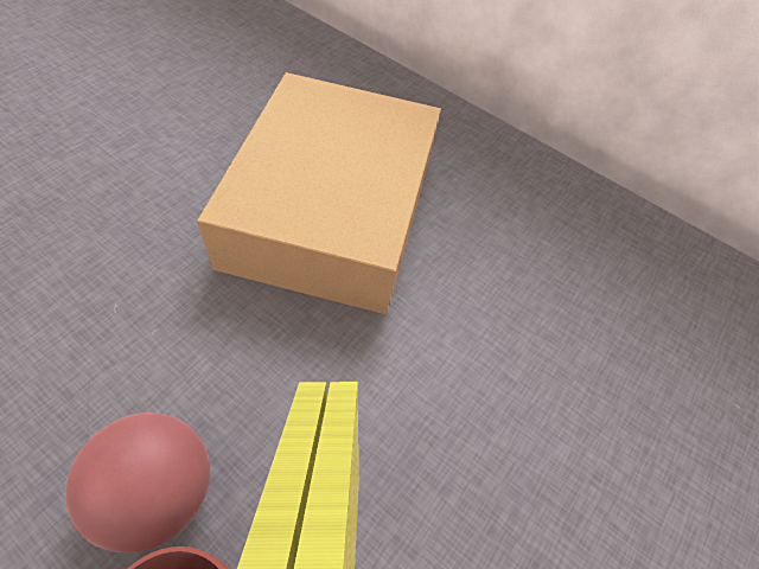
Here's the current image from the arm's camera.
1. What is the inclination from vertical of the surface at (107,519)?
48°
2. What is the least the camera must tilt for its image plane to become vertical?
57°
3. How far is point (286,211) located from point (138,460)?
17 cm
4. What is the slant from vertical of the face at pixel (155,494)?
52°
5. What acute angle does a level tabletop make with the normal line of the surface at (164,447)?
54°
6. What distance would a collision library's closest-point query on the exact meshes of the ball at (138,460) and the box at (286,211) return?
12 cm
